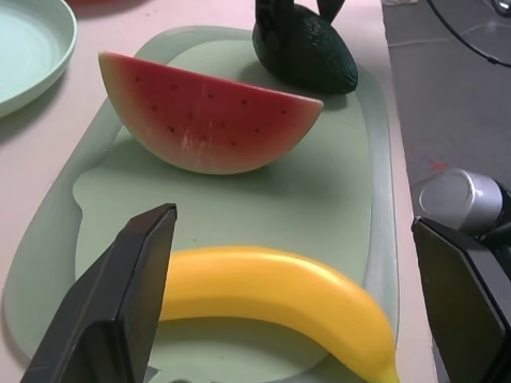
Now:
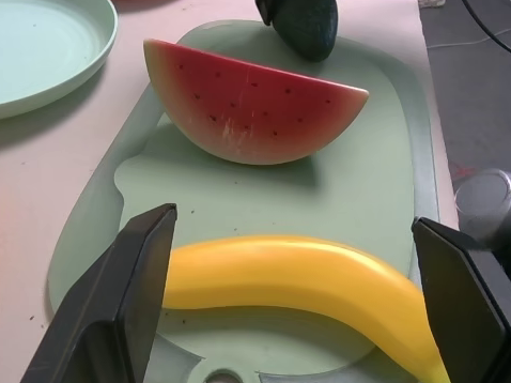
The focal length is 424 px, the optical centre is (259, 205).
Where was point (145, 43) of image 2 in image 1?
[100, 55]
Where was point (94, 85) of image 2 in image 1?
[53, 94]
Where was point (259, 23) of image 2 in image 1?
[223, 29]
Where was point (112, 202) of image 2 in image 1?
[71, 215]
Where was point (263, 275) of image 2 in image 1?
[217, 287]
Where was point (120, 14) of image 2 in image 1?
[80, 21]
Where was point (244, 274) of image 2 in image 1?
[198, 287]
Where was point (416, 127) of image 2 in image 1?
[375, 133]
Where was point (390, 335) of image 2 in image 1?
[340, 343]
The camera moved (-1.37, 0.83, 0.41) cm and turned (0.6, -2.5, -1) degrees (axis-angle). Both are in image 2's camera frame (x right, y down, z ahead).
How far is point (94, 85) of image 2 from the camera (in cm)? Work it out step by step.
In image 1: (53, 94)
Lens distortion: small
Corrected for the turn = (53, 94) rotated by (-0.6, 2.5, 1) degrees = (78, 98)
Parallax in x = 78 − 94 = -16 px
Pixels from centre = 78 − 259 = -181 px
Depth = (focal length × move right − pixels from centre × move ahead) ÷ parallax = (424 × (-1.37) − (-181) × 0.41) ÷ (-16) = (-580.88 − (-74.21)) ÷ (-16) = -506.67 ÷ (-16) = 31.7 cm
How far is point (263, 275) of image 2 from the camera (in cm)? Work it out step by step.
In image 1: (217, 287)
Lens distortion: small
Corrected for the turn = (217, 287) rotated by (-0.6, 2.5, 1) degrees = (234, 291)
Parallax in x = 234 − 263 = -29 px
Pixels from centre = 234 − 259 = -25 px
Depth = (focal length × move right − pixels from centre × move ahead) ÷ parallax = (424 × (-1.37) − (-25) × 0.41) ÷ (-29) = (-580.88 − (-10.25)) ÷ (-29) = -570.63 ÷ (-29) = 19.7 cm
